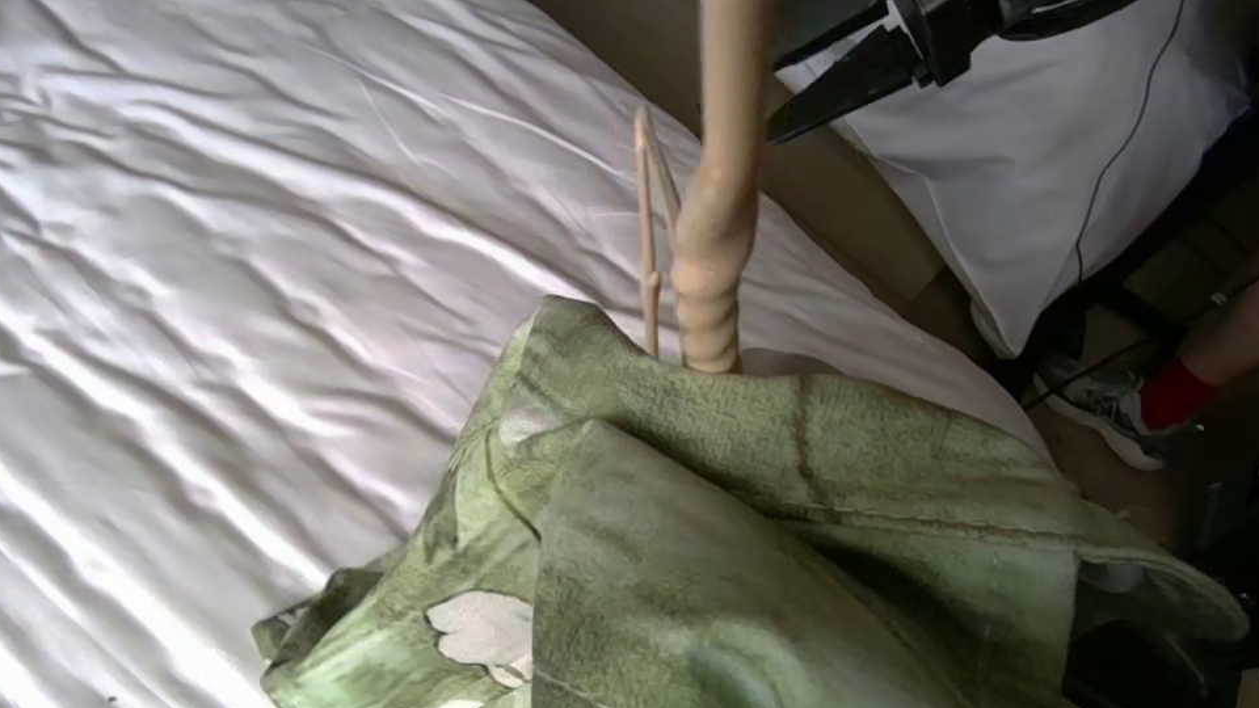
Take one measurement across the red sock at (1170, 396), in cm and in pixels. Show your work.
Real size ≈ 11.4 cm
Edges: (1142, 421), (1194, 377)
Size in pixels = √((1194 − 1142)² + (421 − 377)²) = 68 px
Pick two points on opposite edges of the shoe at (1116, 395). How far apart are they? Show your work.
Real size ≈ 11.0 cm
Edges: (1093, 428), (1132, 374)
Size in pixels = √((1132 − 1093)² + (428 − 374)²) = 67 px
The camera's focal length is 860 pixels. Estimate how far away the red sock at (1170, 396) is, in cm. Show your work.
Distance from the camera = focal length × real size / size in pixels = 860 × 11.4 / 68 = 144.2 cm
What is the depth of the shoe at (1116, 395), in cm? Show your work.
Distance from the camera = focal length × real size / size in pixels = 860 × 11.0 / 67 = 141.2 cm
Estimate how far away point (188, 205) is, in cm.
53.8
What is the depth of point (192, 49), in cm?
59.7
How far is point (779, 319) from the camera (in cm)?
62.8
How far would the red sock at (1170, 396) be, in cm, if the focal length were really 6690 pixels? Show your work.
Distance from the camera = focal length × real size / size in pixels = 6690 × 11.4 / 68 = 1121.6 cm
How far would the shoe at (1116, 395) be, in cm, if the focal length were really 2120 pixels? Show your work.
Distance from the camera = focal length × real size / size in pixels = 2120 × 11.0 / 67 = 348.1 cm
